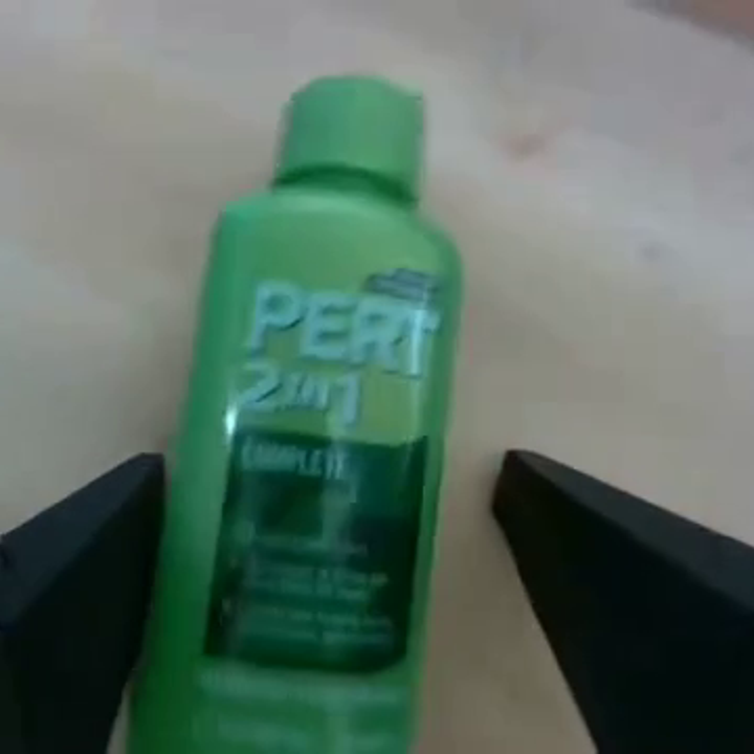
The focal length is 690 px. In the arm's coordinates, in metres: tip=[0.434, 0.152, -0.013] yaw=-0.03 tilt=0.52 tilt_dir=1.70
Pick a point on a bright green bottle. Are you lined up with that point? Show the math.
Bright green bottle: pixel (321, 438)
Spot straight below the gripper: (350, 489)
Error right in the picture ≈ -0.003 m
Error up in the picture ≈ 0.006 m
Picture right, in the arm's axes = (cos(yaw), sin(yaw)) = (cos(-0.03), sin(-0.03)) = (1.000, -0.030)
Picture up, in the arm's axes = (-sin(yaw), cos(yaw)) = (0.030, 1.000)
Move = error right × picture right + error up × picture up = -0.003 × (1.000, -0.030) + 0.006 × (0.030, 1.000) = (-0.003, 0.006) m
Goal = tip + move = (0.434, 0.152) + (-0.003, 0.006) = (0.431, 0.158) m
Distance to move = √((-0.003)² + 0.006²) = 0.007 m
Lined up (within 0.02 m)? 0.007 < 0.02, so yes
